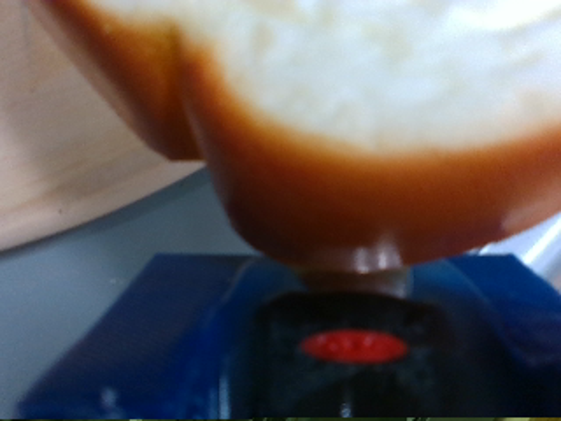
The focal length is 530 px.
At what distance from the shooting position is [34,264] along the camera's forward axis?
0.437ft

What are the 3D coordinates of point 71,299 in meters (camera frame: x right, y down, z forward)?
(-0.052, 0.022, 0.130)

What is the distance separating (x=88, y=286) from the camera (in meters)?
0.131

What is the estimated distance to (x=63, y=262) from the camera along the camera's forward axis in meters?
0.133

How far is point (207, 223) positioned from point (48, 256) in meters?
0.040

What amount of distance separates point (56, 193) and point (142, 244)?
23 millimetres

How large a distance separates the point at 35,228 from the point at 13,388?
3.6 cm

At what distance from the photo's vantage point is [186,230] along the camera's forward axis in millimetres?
138

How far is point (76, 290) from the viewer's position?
130 mm

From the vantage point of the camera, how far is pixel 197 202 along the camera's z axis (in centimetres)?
14.1

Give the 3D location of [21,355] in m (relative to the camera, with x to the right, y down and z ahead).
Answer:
(-0.062, 0.034, 0.124)

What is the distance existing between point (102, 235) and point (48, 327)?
0.025 meters

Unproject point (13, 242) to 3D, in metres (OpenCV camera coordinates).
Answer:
(-0.065, 0.008, 0.127)

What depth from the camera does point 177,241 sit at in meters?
0.137

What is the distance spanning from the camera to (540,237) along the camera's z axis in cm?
14.8

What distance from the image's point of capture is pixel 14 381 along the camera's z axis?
0.122 metres

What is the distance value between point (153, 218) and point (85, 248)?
1.8cm
